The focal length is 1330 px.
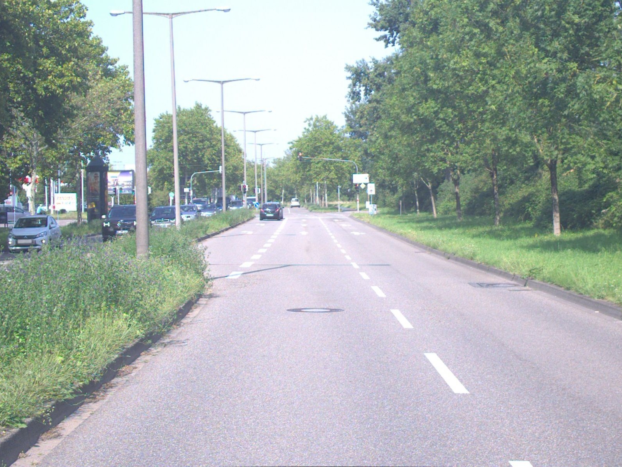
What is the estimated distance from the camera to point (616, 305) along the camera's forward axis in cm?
1949

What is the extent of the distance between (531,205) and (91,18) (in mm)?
23151

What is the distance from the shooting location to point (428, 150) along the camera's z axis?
2470 inches

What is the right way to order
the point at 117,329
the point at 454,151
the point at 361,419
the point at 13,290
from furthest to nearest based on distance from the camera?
1. the point at 454,151
2. the point at 117,329
3. the point at 13,290
4. the point at 361,419

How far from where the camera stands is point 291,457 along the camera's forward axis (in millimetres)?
8145

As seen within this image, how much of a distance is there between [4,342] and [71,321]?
2.21 ft

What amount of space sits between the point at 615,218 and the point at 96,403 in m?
41.5

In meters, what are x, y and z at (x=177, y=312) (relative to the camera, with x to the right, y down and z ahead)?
(-1.59, 0.93, 15.83)

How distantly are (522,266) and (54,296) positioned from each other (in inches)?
737

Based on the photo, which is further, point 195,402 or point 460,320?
point 460,320

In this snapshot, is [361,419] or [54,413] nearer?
[54,413]

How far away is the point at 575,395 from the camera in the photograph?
11.2 metres

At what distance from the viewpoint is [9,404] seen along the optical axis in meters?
8.28

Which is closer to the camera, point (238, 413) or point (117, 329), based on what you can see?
point (238, 413)

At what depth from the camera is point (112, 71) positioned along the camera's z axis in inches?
2784

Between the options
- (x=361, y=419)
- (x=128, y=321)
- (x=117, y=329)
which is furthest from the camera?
(x=128, y=321)

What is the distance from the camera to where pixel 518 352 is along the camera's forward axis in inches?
561

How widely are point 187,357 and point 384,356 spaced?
2.03 metres

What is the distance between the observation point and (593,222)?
50.6 metres

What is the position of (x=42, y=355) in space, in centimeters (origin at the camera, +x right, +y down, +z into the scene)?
(-215, 97, 1072)

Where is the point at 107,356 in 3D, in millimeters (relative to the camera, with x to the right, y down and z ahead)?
(-1685, 1014, 11056)

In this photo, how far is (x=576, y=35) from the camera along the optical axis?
100ft

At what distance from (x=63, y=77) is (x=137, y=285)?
1670 inches
